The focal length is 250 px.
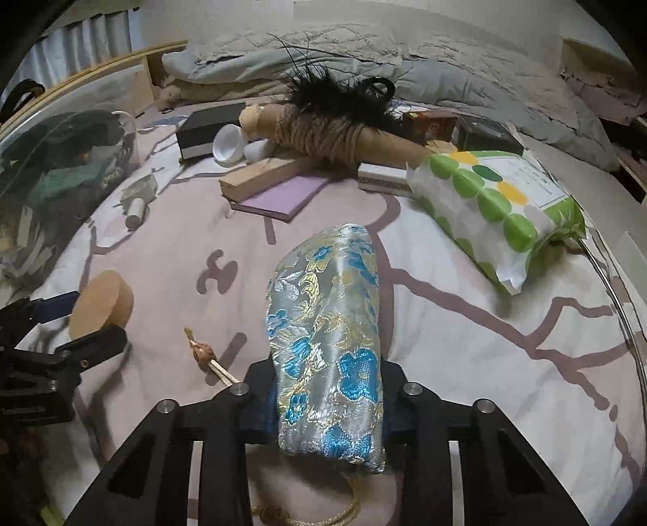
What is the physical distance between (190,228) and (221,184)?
5.2 cm

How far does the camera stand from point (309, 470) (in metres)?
0.085

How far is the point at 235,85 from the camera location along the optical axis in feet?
1.897

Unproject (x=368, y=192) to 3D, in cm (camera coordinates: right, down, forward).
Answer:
(3.9, -7.7, 21.6)

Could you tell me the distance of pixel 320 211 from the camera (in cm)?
20.0

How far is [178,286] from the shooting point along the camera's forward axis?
5.87 inches

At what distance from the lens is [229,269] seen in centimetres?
15.8

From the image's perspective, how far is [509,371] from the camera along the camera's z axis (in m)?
0.106

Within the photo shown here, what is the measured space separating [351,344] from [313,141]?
20.0cm

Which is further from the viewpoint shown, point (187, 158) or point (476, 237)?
point (187, 158)

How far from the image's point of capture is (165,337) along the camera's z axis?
125mm

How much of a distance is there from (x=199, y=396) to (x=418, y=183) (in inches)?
8.32

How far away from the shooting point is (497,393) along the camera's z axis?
100mm

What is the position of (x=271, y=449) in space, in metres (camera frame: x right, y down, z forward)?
(-0.025, 0.077, 0.091)

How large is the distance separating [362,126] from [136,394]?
273 mm

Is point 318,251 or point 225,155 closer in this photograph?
point 318,251

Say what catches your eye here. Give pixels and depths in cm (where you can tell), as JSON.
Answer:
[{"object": "disc", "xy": [101, 304]}, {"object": "silver-blue brocade pouch", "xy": [327, 323], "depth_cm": 8.9}, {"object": "bead", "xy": [201, 350], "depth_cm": 11.7}, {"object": "green-dotted packet", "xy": [493, 211], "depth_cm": 13.1}]

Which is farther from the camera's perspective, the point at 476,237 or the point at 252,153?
the point at 252,153
